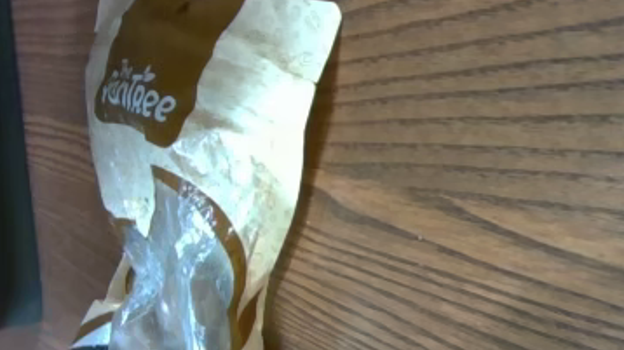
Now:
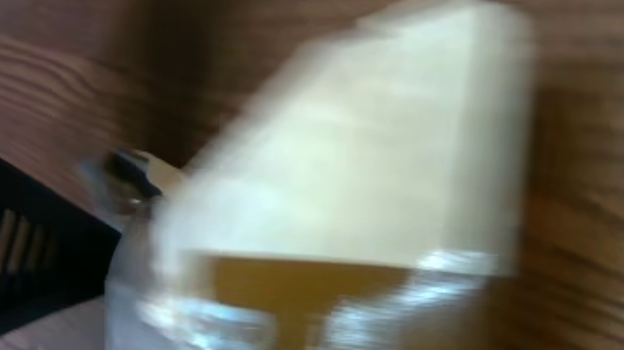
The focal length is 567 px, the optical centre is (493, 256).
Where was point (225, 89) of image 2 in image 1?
hidden
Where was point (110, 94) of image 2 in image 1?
hidden
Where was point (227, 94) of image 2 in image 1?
hidden
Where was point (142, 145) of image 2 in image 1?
hidden
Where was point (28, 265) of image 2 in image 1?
moved
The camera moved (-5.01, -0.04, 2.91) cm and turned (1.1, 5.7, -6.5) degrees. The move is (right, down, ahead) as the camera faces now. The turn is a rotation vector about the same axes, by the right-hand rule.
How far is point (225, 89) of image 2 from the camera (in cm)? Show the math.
In image 1: hidden, so can't triangulate
Depth by eye: about 21.1 cm
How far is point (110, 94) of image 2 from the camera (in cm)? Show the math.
In image 1: hidden, so can't triangulate
Depth by eye: about 25.4 cm
